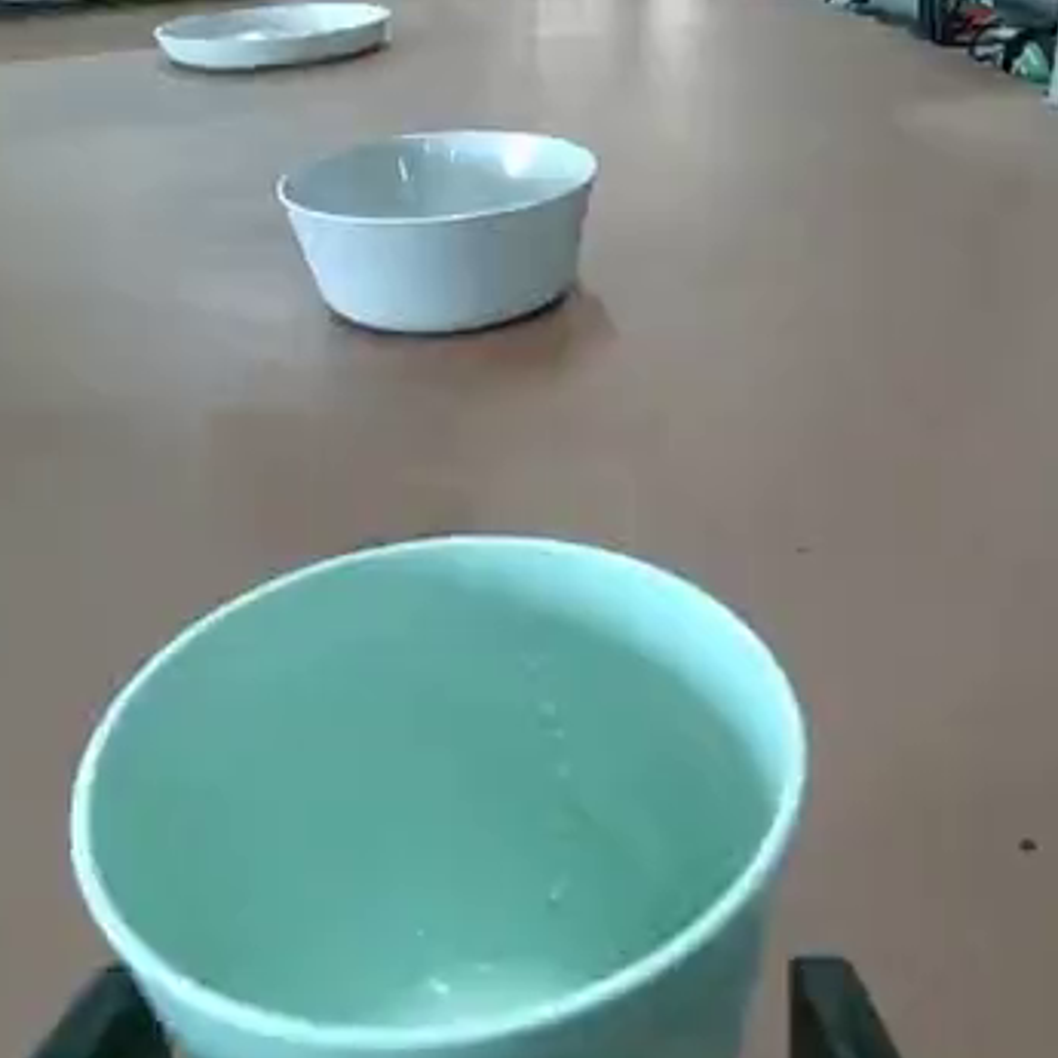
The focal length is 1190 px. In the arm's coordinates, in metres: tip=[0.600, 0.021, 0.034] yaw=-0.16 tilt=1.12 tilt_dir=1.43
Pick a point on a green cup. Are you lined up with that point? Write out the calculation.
Green cup: pixel (443, 866)
Where the gripper would land if lowered straight down: (494, 1029)
Offset right in the image ~ -0.007 m
Offset up in the image ~ 0.020 m
Image right, in the arm's axes = (cos(yaw), sin(yaw)) = (cos(-0.16), sin(-0.16)) = (0.987, -0.159)
Image up, in the arm's axes = (-sin(yaw), cos(yaw)) = (0.159, 0.987)
Move = offset right * image right + offset up * image up = -0.007 * (0.987, -0.159) + 0.020 * (0.159, 0.987) = (-0.004, 0.021) m
New position = tip + move = (0.600, 0.021) + (-0.004, 0.021) = (0.596, 0.042) m
Distance to move = sqrt((-0.004)**2 + 0.021**2) = 0.021 m
Lined up (within 0.02 m)? 0.021 >= 0.02, so no
